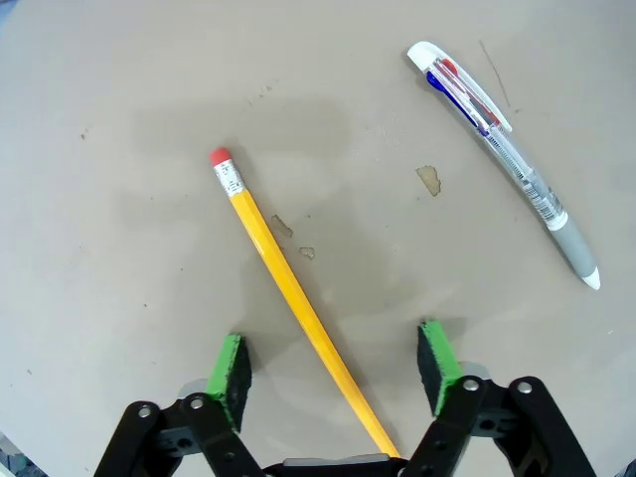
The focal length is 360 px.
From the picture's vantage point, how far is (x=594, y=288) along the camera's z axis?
0.479ft

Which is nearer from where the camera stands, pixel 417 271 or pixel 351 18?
pixel 351 18

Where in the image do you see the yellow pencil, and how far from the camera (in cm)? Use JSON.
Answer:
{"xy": [287, 288], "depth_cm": 13.7}

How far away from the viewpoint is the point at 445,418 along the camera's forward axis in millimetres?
83

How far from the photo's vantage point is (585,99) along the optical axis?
0.12 meters

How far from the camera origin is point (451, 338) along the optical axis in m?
0.15

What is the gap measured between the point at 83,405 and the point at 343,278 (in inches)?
6.78

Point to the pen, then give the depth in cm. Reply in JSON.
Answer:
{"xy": [507, 158], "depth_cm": 11.9}

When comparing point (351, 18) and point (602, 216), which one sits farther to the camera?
point (602, 216)

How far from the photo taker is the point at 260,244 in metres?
0.13

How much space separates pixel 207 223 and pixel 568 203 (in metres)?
0.15

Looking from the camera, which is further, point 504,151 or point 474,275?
point 474,275

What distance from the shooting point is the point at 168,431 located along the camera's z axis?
0.09 meters

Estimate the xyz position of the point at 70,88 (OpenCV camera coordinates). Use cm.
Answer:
(-10.3, -6.4, 11.5)

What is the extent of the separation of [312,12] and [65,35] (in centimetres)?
10.6

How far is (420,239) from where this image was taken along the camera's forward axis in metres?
0.14

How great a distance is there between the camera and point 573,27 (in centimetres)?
10.8

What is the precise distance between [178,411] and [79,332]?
9.6cm

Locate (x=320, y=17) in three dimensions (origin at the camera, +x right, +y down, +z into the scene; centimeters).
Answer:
(0.1, -8.0, 11.1)
